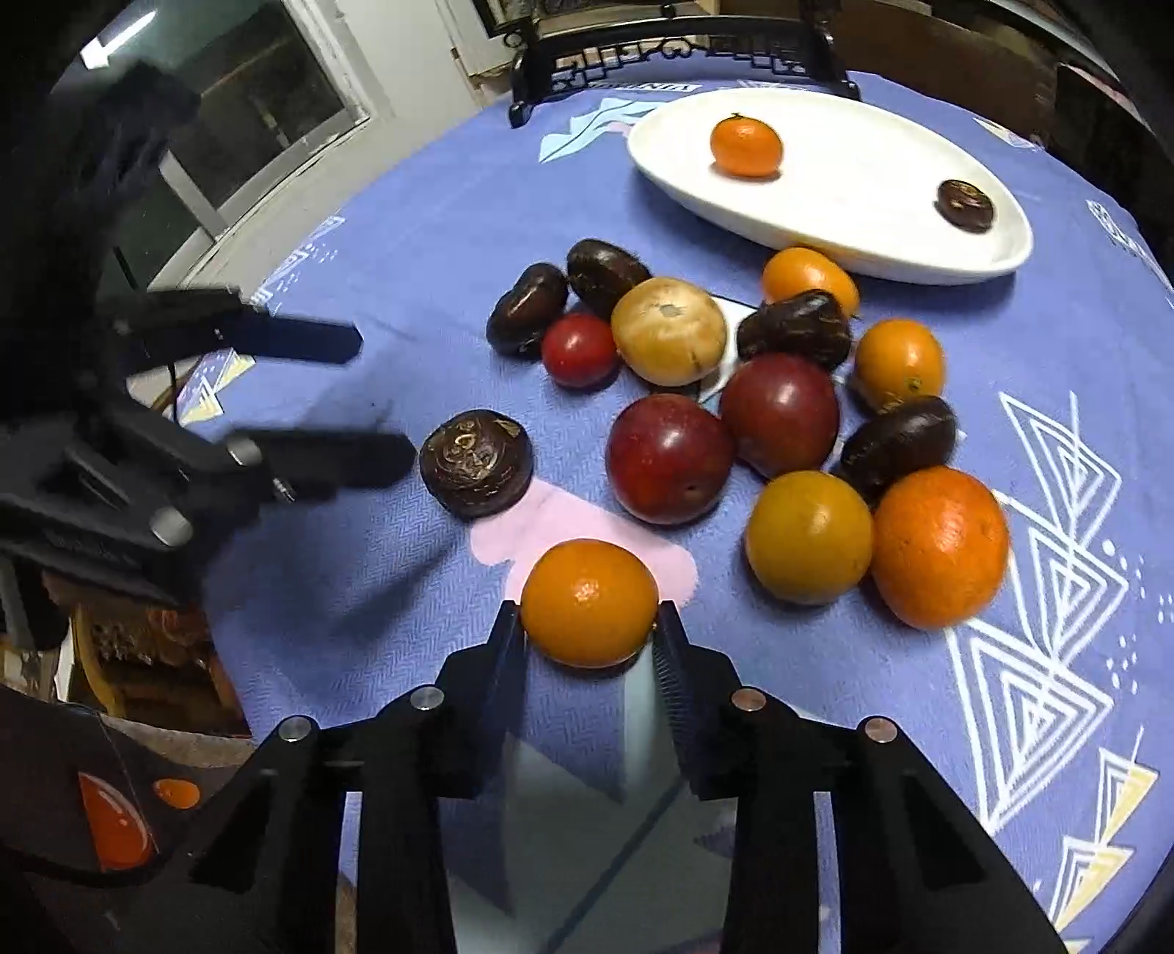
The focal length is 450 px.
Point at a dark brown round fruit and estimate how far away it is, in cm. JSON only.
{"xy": [670, 455], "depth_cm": 12.1}
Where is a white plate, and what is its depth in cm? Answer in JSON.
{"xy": [853, 194], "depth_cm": 18.9}
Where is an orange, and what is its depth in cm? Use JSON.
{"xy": [939, 528], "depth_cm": 8.9}
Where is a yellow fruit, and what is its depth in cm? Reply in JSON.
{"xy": [808, 531], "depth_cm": 10.3}
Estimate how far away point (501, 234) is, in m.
0.247
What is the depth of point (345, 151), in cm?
85.0
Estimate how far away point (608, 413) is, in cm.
16.8
